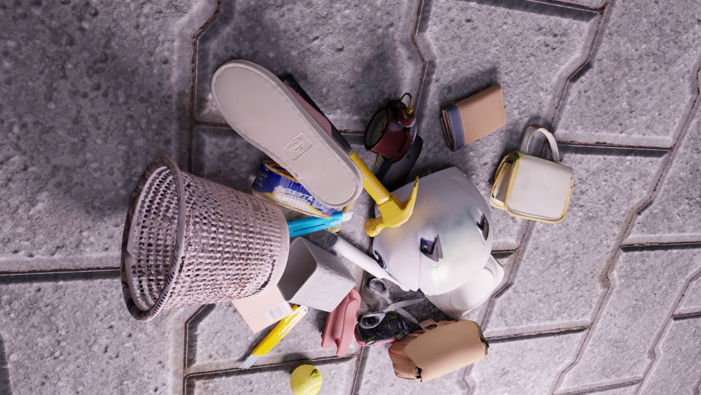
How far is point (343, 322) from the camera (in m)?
0.951
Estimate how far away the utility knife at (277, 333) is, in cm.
97.9
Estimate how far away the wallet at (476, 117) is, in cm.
89.2
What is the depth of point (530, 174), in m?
0.960
